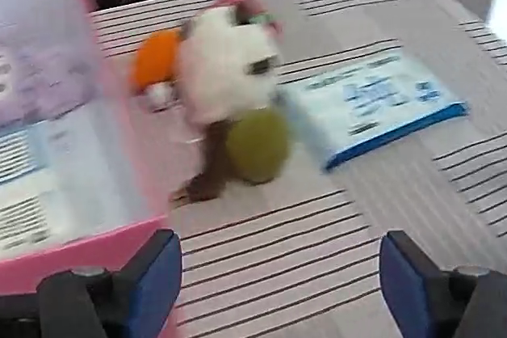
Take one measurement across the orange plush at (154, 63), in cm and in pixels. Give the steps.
True size ≈ 4.1 cm
Opposite edges: (151, 85), (159, 30)
Apparent size = sqrt((159 - 151)^2 + (85 - 30)^2) = 56 px
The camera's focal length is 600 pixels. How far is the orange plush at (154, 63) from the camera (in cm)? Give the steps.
Depth = focal length * true size / apparent size = 600 * 4.1 / 56 = 43.9 cm
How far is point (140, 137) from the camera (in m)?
0.416
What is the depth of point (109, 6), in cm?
109.9
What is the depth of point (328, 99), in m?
0.441
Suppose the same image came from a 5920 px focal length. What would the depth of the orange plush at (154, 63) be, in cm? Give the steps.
Depth = focal length * true size / apparent size = 5920 * 4.1 / 56 = 433.4 cm
